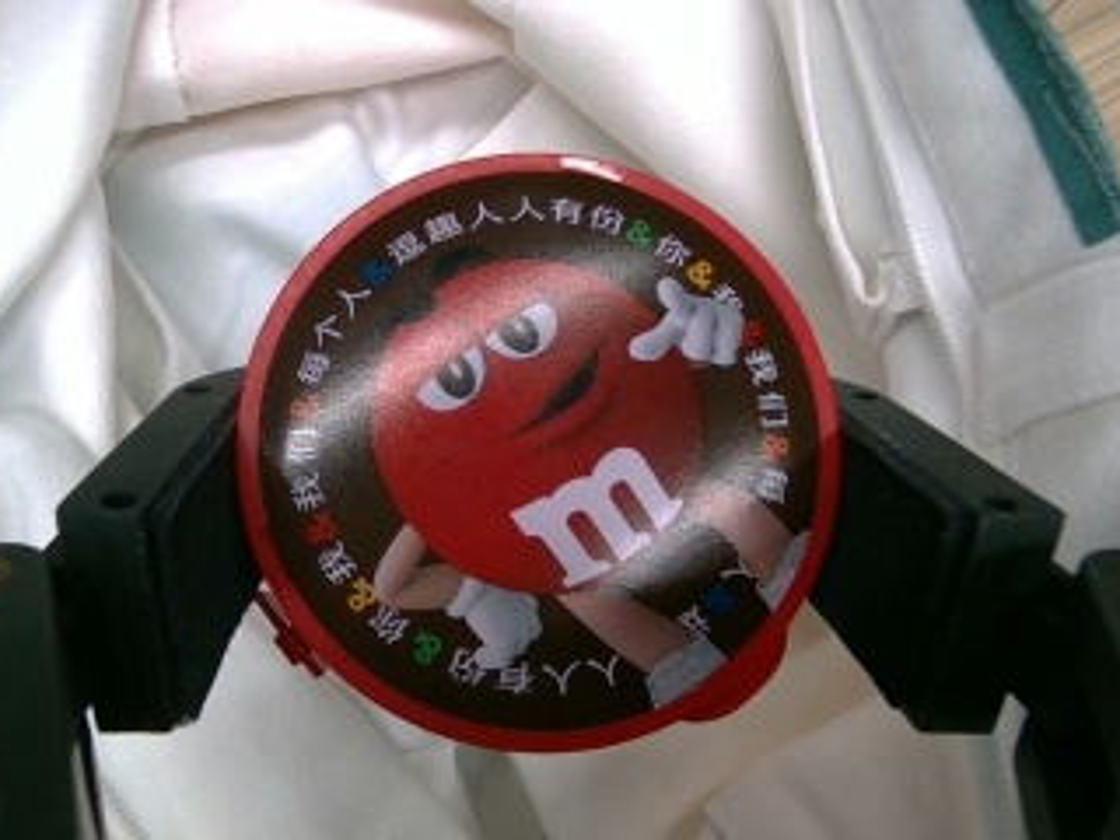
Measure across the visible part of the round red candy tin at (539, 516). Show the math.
True size ≈ 5.8 cm
Endpoints: (539, 155), (539, 750)
Size in the image = 750 − 155 = 595 px
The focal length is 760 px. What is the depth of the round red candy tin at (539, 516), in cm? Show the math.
Depth = focal length × true size / size in the image = 760 × 5.8 / 595 = 7.4 cm
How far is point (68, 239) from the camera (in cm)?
17.1
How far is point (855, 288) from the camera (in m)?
0.15
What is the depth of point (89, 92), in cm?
17.3
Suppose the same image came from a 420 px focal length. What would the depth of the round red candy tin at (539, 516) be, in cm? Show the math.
Depth = focal length × true size / size in the image = 420 × 5.8 / 595 = 4.1 cm
